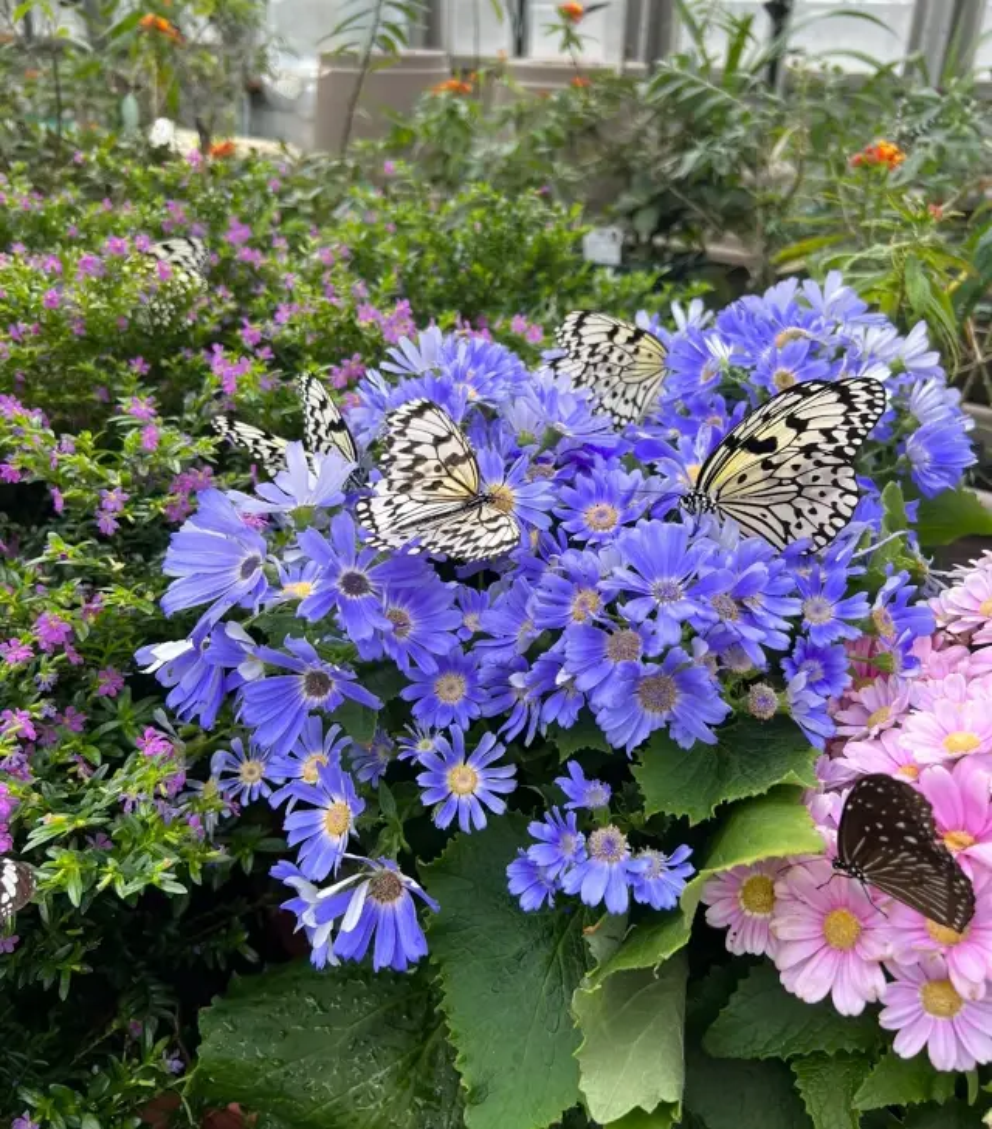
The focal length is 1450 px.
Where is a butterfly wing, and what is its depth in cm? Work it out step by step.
Pixel: (794, 462)
Edges: (723, 516), (881, 383)
Apparent size = sqrt((881 - 723)**2 + (516 - 383)**2) = 207 px
Physical size ~ 6.4 cm
Distance from the camera = focal length * physical size / apparent size = 1450 * 6.4 / 207 = 44.8 cm
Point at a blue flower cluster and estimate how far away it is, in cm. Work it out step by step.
Pixel: (543, 604)
Edges: (220, 765), (952, 394)
Apparent size = sqrt((952 - 220)**2 + (765 - 394)**2) = 821 px
Physical size ~ 24.6 cm
Distance from the camera = focal length * physical size / apparent size = 1450 * 24.6 / 821 = 43.4 cm
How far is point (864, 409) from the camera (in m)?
0.443
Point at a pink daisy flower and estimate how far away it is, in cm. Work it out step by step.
Pixel: (828, 939)
Edges: (800, 864), (857, 1015)
Apparent size = sqrt((857 - 800)**2 + (1015 - 864)**2) = 161 px
Physical size ~ 4.5 cm
Distance from the camera = focal length * physical size / apparent size = 1450 * 4.5 / 161 = 40.5 cm
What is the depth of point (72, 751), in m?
0.482
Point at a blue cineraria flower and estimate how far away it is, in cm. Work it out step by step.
Pixel: (296, 694)
Edges: (239, 717), (352, 671)
Apparent size = sqrt((352 - 239)**2 + (717 - 671)**2) = 122 px
Physical size ~ 3.6 cm
Distance from the camera = focal length * physical size / apparent size = 1450 * 3.6 / 122 = 42.8 cm
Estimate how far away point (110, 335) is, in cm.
64.8
